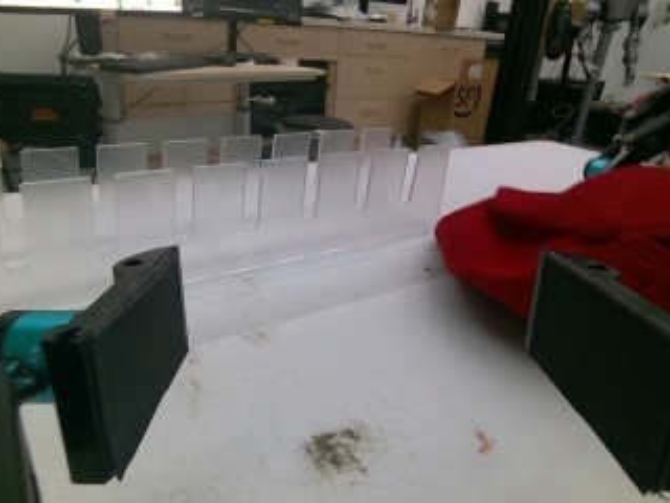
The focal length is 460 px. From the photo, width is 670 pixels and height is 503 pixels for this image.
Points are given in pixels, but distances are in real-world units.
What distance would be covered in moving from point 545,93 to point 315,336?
330.3cm

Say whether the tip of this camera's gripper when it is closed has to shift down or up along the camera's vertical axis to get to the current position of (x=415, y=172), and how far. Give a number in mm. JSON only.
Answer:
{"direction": "up", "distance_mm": 62}

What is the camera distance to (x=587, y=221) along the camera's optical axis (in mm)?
228

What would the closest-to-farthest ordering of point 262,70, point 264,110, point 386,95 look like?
1. point 262,70
2. point 264,110
3. point 386,95

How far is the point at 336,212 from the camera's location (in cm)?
29.4

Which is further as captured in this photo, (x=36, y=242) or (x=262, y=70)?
(x=262, y=70)

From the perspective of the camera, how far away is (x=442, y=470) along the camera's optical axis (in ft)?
0.532

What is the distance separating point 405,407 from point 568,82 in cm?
336.3

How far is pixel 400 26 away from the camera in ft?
8.476

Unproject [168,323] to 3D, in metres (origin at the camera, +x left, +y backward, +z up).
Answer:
(0.033, -0.088, -0.014)

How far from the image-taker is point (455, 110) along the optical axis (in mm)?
2762

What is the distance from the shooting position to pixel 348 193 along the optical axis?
0.961ft

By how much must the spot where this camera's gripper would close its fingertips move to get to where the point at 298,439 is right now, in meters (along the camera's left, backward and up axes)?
(0.018, -0.056, -0.063)

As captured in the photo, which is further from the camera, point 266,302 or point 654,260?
point 266,302

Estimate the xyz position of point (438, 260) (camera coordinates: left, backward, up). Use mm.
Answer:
(-70, -313, -6)

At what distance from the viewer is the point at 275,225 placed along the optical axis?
27.3cm

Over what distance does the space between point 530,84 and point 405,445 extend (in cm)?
223.8

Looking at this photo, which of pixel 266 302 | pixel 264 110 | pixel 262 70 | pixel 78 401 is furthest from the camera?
pixel 264 110

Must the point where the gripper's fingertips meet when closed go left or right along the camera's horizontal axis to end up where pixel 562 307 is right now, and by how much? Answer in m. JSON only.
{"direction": "right", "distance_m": 0.041}

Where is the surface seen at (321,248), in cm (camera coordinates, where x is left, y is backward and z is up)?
(1.0, -30.1, 0.2)

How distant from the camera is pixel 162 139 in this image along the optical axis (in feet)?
6.065

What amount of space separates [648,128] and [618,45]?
363.8 cm

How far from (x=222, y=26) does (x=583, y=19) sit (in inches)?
76.84

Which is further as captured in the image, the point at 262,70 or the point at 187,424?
the point at 262,70

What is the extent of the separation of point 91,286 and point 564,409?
0.229 meters

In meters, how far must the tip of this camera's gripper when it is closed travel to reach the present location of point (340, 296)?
0.148

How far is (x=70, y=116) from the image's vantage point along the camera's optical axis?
87.39 inches
